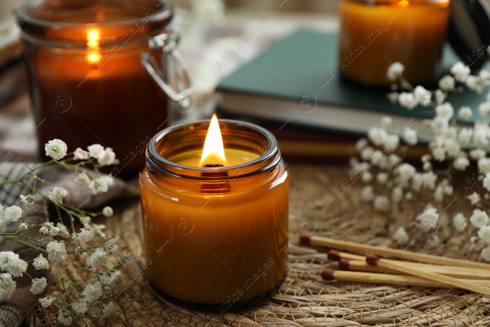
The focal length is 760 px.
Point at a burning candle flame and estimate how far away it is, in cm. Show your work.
Position in the image: (213, 146)
Edge pixels: (212, 165), (214, 115)
Size in the image = sqrt((214 - 212)^2 + (165 - 115)^2) = 50 px
Actual size ≈ 2.4 cm
Distance = focal length * actual size / size in the image = 760 * 2.4 / 50 = 36.5 cm
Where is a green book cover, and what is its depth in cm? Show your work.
Position in the image: (323, 77)
Edge pixels: (232, 73), (484, 100)
Size in the image = sqrt((484 - 232)^2 + (100 - 73)^2) = 253 px
Actual size ≈ 17.6 cm
Distance = focal length * actual size / size in the image = 760 * 17.6 / 253 = 52.9 cm
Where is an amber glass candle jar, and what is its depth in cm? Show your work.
Position in the image: (214, 217)
Edge pixels: (207, 123), (220, 311)
Size in the image = sqrt((220 - 207)^2 + (311 - 123)^2) = 188 px
Actual size ≈ 8.6 cm
Distance = focal length * actual size / size in the image = 760 * 8.6 / 188 = 34.8 cm
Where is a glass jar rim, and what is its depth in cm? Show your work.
Position in the image: (213, 172)
Edge pixels: (145, 155), (280, 150)
Size in the image = sqrt((280 - 145)^2 + (155 - 150)^2) = 135 px
Actual size ≈ 6.1 cm
Distance = focal length * actual size / size in the image = 760 * 6.1 / 135 = 34.3 cm
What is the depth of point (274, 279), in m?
0.37
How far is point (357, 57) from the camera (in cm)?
50.2
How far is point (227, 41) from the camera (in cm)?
68.2
